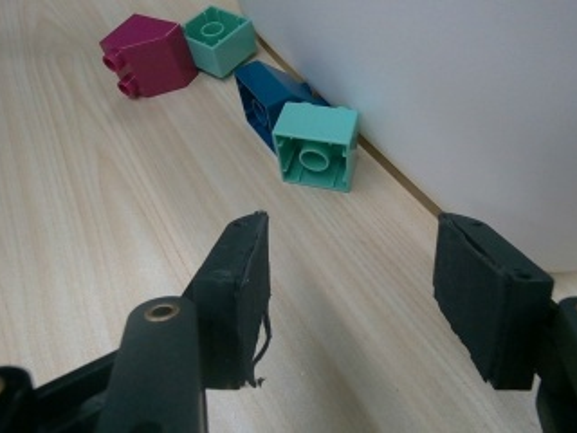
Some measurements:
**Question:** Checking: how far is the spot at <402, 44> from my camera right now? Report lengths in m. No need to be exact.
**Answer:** The distance from the camera to the spot at <402, 44> is 0.12 m.

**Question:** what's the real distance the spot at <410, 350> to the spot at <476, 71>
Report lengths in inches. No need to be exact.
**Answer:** The spot at <476, 71> lies at a distance from the spot at <410, 350> of about 4 in.

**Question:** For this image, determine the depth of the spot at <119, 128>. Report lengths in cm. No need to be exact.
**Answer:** The spot at <119, 128> is at a depth of 22 cm.

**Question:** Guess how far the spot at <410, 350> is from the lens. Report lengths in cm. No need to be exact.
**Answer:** The spot at <410, 350> has a depth from the camera of 13 cm.

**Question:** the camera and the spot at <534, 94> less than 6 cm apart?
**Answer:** no

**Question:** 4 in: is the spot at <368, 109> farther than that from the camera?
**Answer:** yes

